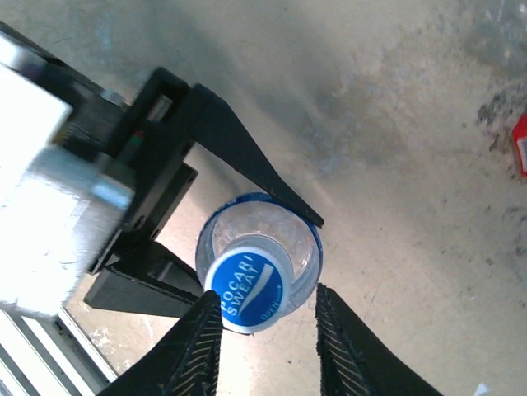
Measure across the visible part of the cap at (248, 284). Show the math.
True size ≈ 3.1 cm
Edges: (230, 250), (270, 325)
Apparent size = √((270 − 230)² + (325 − 250)²) = 85 px
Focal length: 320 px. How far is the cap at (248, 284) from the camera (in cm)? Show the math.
Distance = focal length × true size / apparent size = 320 × 3.1 / 85 = 11.7 cm
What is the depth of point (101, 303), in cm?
14.3
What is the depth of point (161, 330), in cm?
27.7
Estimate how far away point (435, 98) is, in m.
0.269
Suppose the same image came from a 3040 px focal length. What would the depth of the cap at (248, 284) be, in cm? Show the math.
Distance = focal length × true size / apparent size = 3040 × 3.1 / 85 = 110.9 cm
